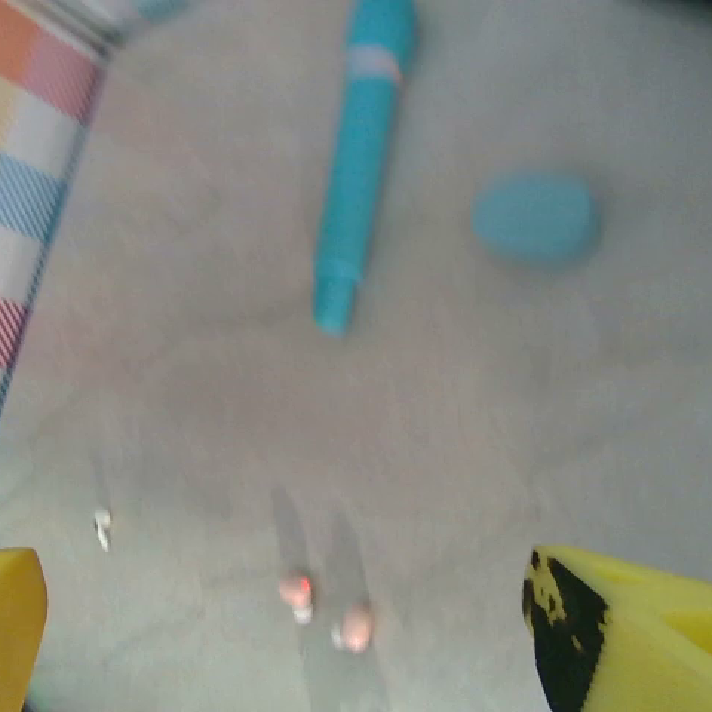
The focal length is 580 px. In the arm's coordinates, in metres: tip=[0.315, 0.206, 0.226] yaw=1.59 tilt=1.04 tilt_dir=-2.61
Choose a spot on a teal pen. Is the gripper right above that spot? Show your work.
Teal pen: at (361, 163)
Spot straight below the gripper: (610, 588)
Error right in the image ≈ -0.081 m
Error up in the image ≈ 0.247 m
Image right, in the arm's axes = (cos(yaw), sin(yaw)) = (cos(1.59), sin(1.59)) = (-0.019, 1.000)
Image up, in the arm's axes = (-sin(yaw), cos(yaw)) = (-1.000, -0.019)
Move = error right × image right + error up × image up = -0.081 × (-0.019, 1.000) + 0.247 × (-1.000, -0.019) = (-0.245, -0.086) m
Target = tip + move = (0.315, 0.206) + (-0.245, -0.086) = (0.070, 0.120) m
Length of the move = √((-0.245)² + (-0.086)²) = 0.260 m
Lined up (within 0.02 m)? 0.260 ≥ 0.02, so no
